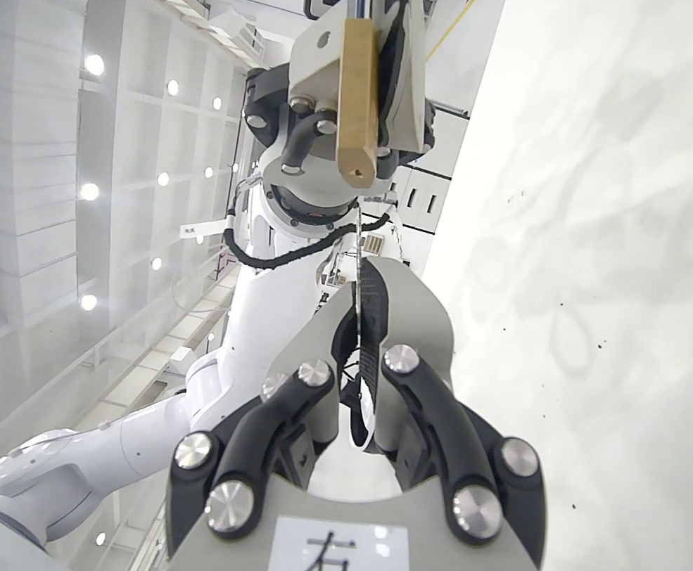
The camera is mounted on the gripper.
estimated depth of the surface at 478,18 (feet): 9.7
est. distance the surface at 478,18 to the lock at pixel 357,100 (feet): 12.8
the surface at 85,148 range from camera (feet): 11.3
